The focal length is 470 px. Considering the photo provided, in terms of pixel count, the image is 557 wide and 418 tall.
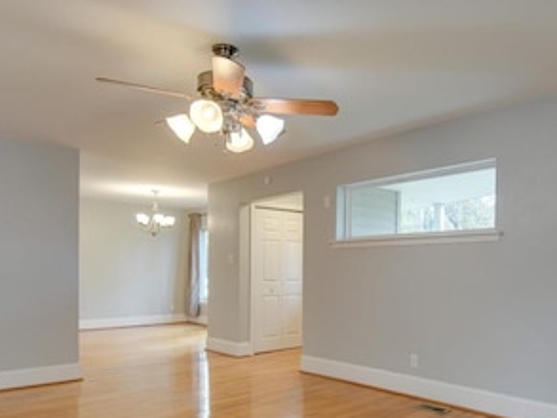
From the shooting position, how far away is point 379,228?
5.02 metres

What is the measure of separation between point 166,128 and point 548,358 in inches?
152

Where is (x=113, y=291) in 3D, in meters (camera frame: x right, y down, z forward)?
(-3.16, 1.77, 10.03)

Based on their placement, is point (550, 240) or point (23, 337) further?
point (23, 337)

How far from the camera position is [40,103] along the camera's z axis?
4245 mm

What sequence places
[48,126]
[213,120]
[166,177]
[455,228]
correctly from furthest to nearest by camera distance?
[166,177]
[48,126]
[455,228]
[213,120]

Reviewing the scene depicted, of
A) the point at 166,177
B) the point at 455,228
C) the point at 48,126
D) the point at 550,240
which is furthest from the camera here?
the point at 166,177

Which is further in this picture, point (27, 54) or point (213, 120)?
point (27, 54)

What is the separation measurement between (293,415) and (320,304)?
5.50ft

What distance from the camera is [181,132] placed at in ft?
10.2

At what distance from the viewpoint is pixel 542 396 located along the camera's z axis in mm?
3054

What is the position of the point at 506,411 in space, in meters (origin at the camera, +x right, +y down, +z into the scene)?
(1.82, 1.62, 3.25)

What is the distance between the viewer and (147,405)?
4215 mm

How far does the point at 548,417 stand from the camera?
2.98m

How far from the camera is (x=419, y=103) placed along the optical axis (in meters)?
3.69

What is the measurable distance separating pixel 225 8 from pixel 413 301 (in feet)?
9.49

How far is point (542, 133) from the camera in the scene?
3.35 metres

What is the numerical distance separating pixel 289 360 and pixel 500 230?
3588 mm

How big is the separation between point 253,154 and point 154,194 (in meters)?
3.81

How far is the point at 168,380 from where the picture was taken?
203 inches

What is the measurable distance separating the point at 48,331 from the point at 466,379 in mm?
4374

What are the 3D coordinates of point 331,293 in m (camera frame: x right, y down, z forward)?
(0.64, 0.97, 5.10)

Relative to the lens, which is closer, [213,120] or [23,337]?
[213,120]
